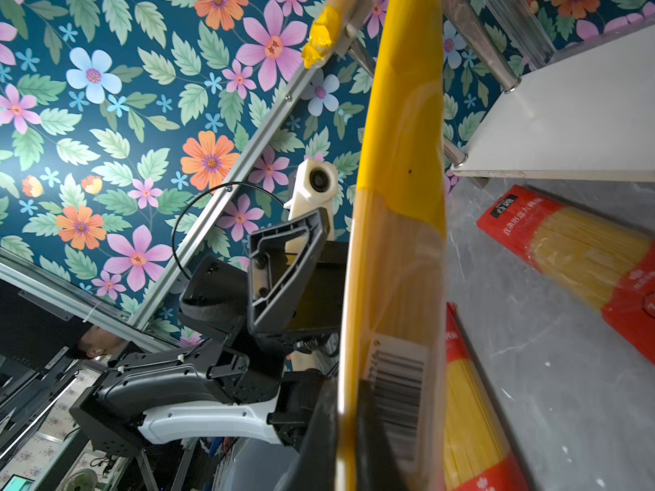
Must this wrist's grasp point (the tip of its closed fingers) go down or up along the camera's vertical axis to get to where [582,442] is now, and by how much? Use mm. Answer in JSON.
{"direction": "down", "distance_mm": 110}

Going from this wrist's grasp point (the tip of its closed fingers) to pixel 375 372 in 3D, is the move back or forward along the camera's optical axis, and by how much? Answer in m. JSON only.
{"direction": "back", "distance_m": 0.019}

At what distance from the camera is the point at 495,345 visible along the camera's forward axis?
0.33 meters

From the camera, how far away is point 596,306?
24.9 centimetres

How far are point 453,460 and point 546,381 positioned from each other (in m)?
0.12

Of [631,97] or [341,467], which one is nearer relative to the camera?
[341,467]

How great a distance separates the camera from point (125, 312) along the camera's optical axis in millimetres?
654

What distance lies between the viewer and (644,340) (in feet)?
0.68

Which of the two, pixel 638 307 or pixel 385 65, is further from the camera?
pixel 638 307

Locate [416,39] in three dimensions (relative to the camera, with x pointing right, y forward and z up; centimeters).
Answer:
(3.0, 9.0, 6.6)

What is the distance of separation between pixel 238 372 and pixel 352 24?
0.40 m

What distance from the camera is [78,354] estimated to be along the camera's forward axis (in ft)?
2.40

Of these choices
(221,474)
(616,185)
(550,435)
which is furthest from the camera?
(221,474)

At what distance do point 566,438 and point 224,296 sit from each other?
32.8 cm

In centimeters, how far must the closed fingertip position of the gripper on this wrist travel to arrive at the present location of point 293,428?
31.1

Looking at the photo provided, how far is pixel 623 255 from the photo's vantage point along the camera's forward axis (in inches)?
9.39

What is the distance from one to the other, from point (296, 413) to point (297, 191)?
26.7cm

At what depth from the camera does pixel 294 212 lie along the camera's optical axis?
0.819 feet

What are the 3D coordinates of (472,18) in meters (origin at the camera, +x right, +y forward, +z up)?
(0.238, 0.428, 0.351)

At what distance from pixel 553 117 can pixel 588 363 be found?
0.30 m

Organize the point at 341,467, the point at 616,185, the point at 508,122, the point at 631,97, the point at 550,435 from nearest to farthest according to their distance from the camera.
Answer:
the point at 341,467 < the point at 550,435 < the point at 631,97 < the point at 616,185 < the point at 508,122

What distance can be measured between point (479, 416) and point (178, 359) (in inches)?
13.42

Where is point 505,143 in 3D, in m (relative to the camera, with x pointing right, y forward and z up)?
(0.280, 0.411, 0.150)

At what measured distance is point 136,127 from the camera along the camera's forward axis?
0.56 m

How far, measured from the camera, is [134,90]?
1.770 ft

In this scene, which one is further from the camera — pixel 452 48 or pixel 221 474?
pixel 221 474

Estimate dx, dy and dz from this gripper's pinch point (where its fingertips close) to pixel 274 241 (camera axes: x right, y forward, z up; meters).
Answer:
(-0.041, 0.097, 0.051)
